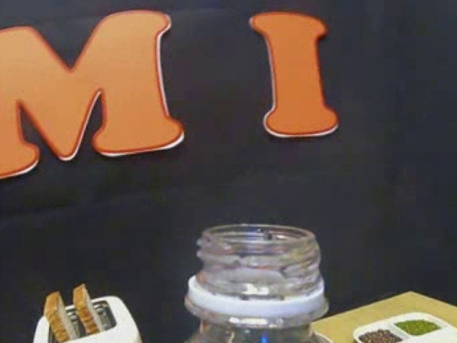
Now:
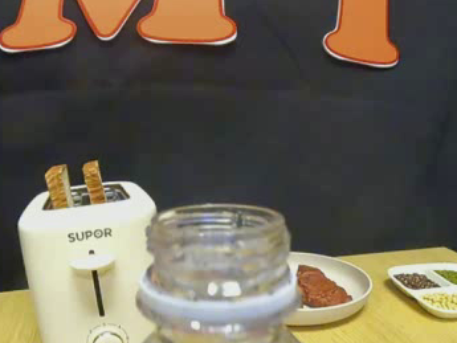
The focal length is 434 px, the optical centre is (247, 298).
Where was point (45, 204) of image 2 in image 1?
[49, 336]
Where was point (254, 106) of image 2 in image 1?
[210, 199]
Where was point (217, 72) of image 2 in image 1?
[173, 173]
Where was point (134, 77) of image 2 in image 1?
[100, 191]
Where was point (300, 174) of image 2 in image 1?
hidden
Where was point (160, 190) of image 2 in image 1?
[143, 288]
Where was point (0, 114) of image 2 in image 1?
out of view
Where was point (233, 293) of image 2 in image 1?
moved
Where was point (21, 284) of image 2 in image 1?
out of view
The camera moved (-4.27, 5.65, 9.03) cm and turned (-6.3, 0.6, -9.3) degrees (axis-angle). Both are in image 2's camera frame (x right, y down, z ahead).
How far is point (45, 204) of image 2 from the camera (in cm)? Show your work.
Same point in image 1: (49, 336)
Lens distortion: too large to triangulate
Depth by eye ≈ 38.6 cm
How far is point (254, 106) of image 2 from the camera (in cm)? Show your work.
Same point in image 1: (210, 199)
Lens distortion: too large to triangulate
Depth by eye ≈ 59.9 cm
